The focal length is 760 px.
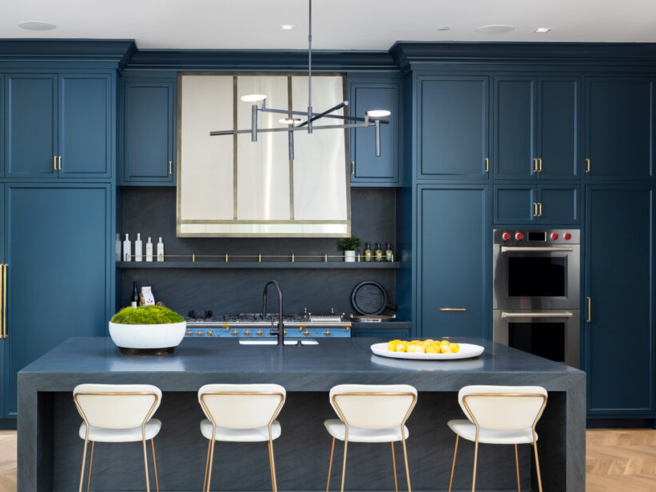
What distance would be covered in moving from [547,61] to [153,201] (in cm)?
333

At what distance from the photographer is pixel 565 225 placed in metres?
6.35

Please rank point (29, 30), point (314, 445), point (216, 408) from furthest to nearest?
point (29, 30), point (314, 445), point (216, 408)

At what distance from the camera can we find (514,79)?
630 cm

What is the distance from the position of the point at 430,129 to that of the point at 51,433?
3.80 m

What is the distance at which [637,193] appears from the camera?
6452 mm

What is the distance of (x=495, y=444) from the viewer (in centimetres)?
366

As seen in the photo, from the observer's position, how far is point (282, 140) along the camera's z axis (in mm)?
6170

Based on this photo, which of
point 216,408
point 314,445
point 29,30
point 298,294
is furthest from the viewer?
point 298,294

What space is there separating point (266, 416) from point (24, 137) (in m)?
3.49

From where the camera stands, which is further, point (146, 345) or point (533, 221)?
point (533, 221)

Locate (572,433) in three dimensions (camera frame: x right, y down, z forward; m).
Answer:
(1.12, 0.88, 3.73)

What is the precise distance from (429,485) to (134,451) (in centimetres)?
153

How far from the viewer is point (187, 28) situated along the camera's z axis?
5.52 m

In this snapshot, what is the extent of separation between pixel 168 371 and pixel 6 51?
349cm

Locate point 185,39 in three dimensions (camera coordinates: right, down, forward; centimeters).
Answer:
(-110, -158, 581)

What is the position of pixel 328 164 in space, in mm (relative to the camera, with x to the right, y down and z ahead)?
(-14, -652, 6256)

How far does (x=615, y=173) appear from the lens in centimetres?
642

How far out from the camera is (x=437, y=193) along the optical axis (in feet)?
20.3

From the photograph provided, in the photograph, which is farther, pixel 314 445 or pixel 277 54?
pixel 277 54

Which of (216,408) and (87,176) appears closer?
(216,408)

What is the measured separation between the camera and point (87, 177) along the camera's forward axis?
5.72 metres

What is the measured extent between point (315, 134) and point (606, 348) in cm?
285
